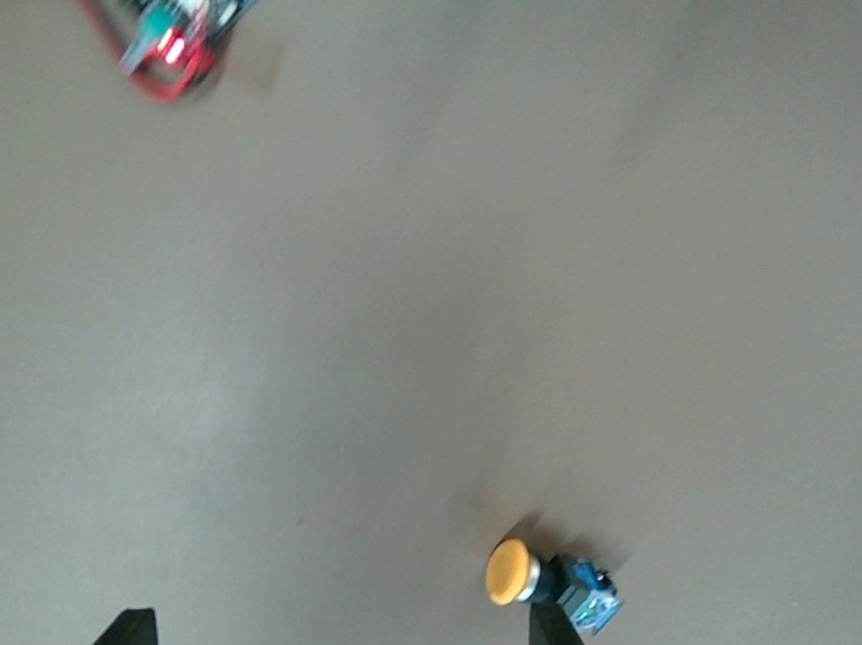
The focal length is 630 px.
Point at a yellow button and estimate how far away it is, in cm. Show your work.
Pixel: (509, 561)
Endpoints: (509, 540), (509, 601)
Apparent size = 601 − 540 = 61 px
Actual size ≈ 3.6 cm
Depth = focal length × actual size / apparent size = 630 × 3.6 / 61 = 37.2 cm
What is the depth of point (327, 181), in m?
0.293
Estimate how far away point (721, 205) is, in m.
0.300
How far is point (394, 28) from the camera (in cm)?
26.5
